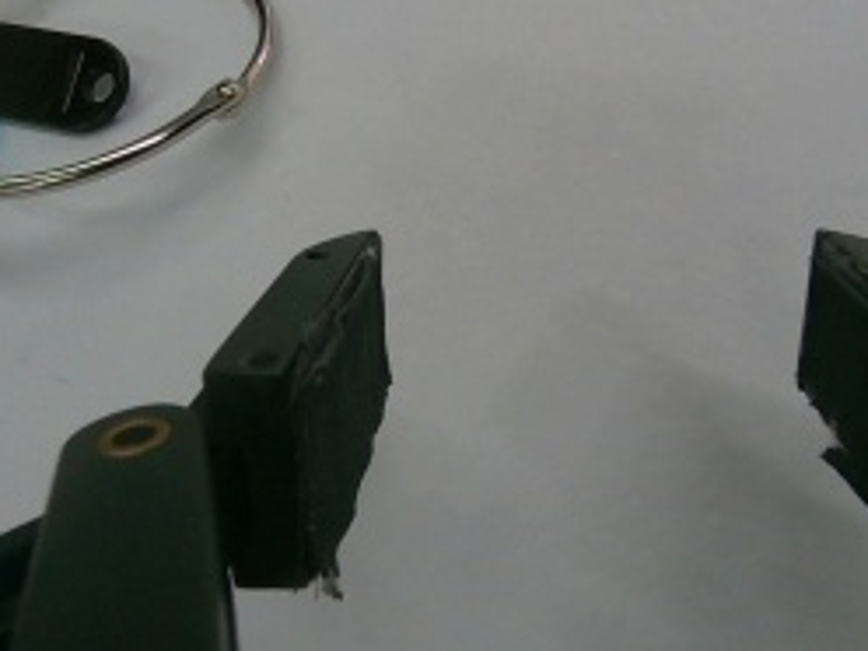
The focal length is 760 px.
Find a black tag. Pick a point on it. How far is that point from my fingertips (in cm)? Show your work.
Where the fingertips would meet: at (590, 299), depth ≈ 11.2 cm
Black tag: at (40, 75), depth ≈ 16.6 cm
Forward = object depth - fingertip depth = 16.6 - 11.2 = 5.4 cm
Right of the fingertips ≈ -11.7 cm
Down from the fingertips ≈ -4.5 cm
Distance = √(forward² + right² + down²) = √(5.4² + (-11.7)² + (-4.5)²) = 13.6 cm
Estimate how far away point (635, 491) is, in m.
0.119
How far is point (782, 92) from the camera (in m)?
0.158
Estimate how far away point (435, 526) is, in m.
0.118
